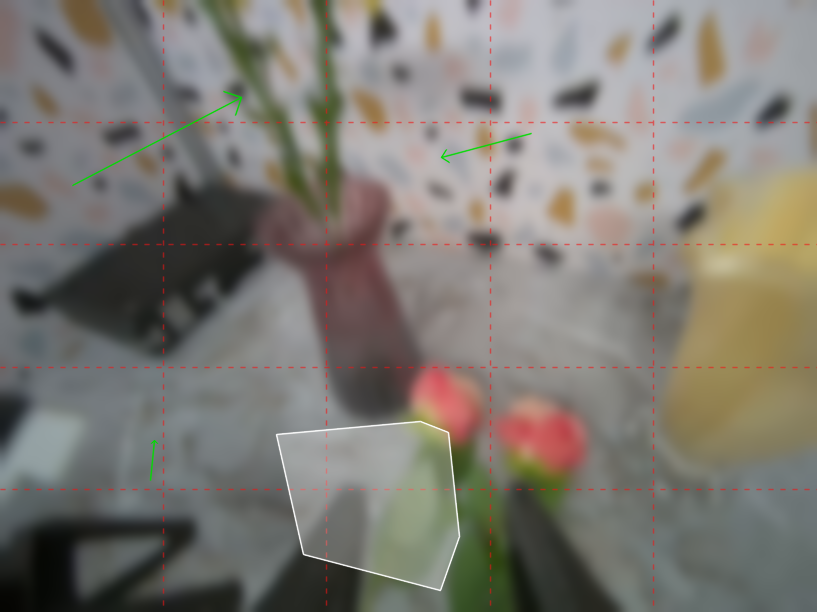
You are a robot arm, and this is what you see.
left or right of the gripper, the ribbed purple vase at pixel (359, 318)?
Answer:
left
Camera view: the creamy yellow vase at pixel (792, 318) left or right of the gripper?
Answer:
right
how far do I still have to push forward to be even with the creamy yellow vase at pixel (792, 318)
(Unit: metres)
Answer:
0.066 m
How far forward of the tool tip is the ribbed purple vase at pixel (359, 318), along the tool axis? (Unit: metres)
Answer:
0.184 m
